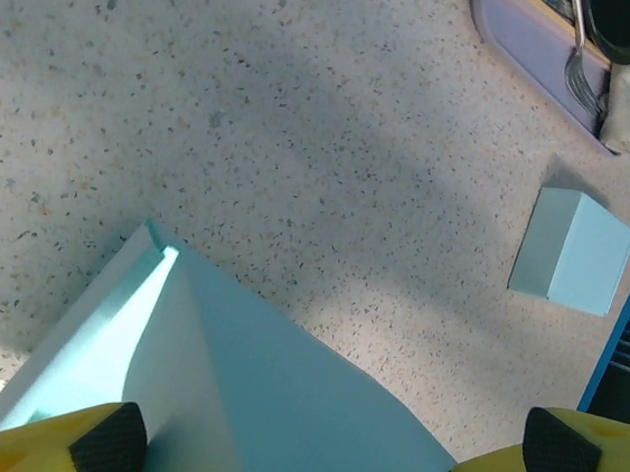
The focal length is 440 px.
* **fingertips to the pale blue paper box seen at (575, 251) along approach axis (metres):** 0.308
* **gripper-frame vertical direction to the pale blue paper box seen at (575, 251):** down
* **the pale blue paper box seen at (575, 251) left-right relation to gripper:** right
